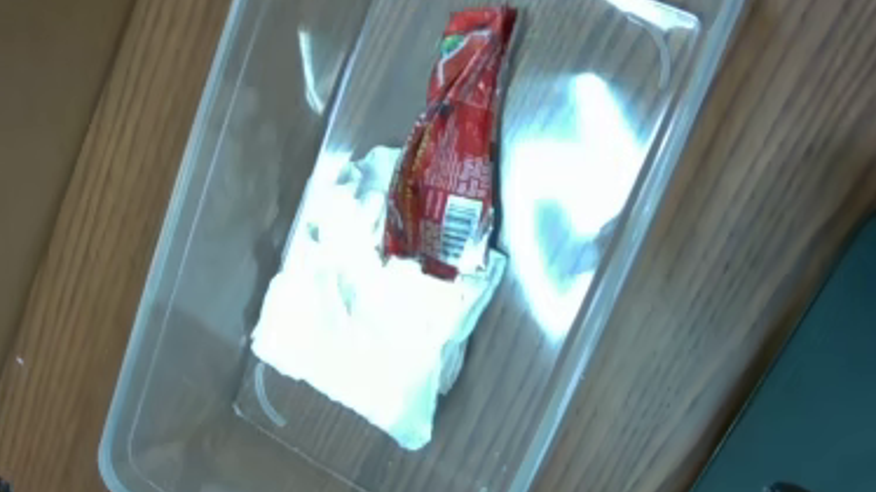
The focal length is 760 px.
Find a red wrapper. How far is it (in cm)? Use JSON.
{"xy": [439, 226], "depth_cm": 35.7}
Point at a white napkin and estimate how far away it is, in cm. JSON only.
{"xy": [366, 324], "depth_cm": 38.9}
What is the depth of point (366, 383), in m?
0.401
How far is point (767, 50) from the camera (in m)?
0.330
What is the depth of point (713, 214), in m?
0.344
